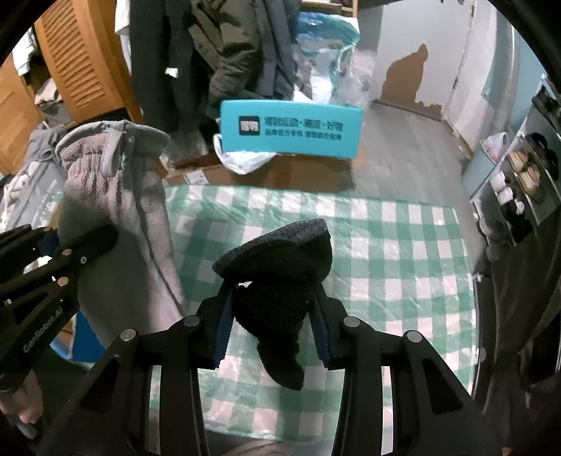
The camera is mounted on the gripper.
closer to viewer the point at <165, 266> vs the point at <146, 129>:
The point at <146, 129>.
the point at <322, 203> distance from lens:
36.5 cm.
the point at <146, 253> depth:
13.9 cm.
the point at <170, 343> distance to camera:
6.1 cm.
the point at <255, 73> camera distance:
41.8 cm.
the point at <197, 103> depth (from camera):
51.8 cm.
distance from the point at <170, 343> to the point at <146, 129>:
12.6 cm.
